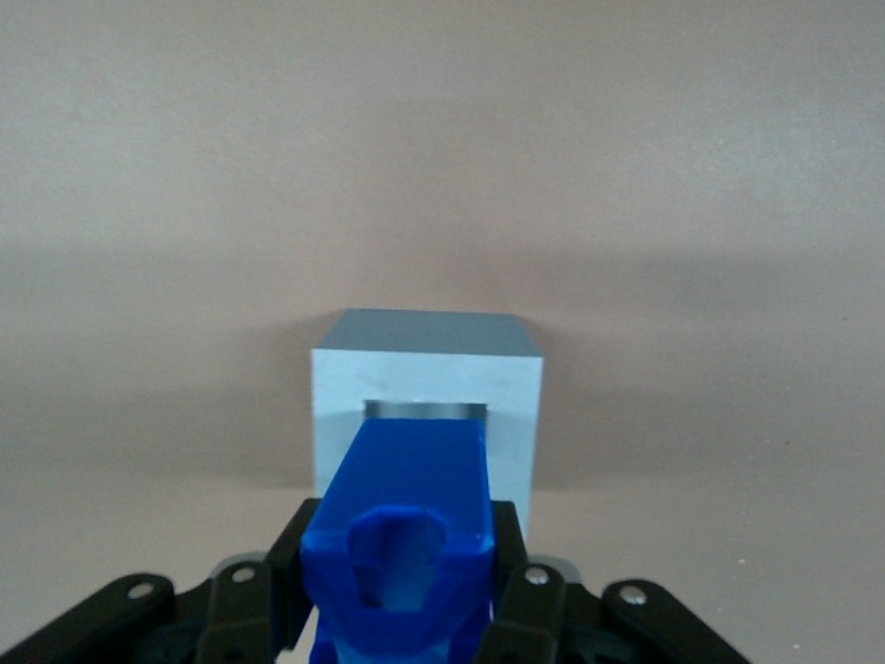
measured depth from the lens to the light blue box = 0.207 m.
